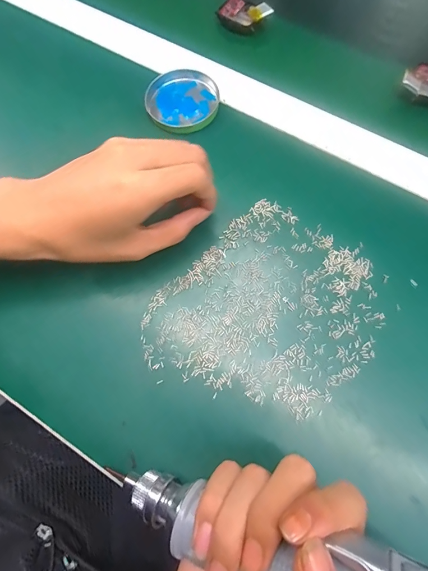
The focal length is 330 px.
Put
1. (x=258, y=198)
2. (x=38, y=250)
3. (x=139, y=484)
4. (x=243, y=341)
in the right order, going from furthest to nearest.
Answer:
(x=258, y=198) > (x=243, y=341) > (x=38, y=250) > (x=139, y=484)

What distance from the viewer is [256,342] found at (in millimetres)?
242

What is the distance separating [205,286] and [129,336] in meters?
0.068

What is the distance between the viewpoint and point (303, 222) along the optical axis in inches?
10.47

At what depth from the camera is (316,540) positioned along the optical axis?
0.138m

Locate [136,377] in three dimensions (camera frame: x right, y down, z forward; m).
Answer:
(-0.055, 0.065, 0.244)

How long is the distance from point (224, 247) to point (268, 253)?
36 millimetres

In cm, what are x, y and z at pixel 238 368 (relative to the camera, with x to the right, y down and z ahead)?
(1.7, 5.8, 23.8)

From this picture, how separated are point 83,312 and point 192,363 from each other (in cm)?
9.3

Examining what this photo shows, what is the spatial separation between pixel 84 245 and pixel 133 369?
9.5 centimetres

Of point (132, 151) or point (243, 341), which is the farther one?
point (243, 341)

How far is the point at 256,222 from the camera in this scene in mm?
268

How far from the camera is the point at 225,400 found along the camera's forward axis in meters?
0.232

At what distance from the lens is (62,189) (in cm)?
20.7

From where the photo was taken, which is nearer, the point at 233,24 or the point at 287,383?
the point at 287,383

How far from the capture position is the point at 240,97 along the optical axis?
0.308 m

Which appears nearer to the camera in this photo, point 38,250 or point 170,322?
point 38,250

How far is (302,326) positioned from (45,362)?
0.189m

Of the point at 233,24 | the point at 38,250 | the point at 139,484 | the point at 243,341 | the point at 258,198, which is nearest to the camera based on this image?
the point at 139,484

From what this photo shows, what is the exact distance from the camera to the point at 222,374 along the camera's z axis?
237mm

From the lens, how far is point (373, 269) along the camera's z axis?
9.91 inches

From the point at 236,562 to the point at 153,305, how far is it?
158 mm

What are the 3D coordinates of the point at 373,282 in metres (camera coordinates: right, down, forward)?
(0.122, -0.003, 0.248)
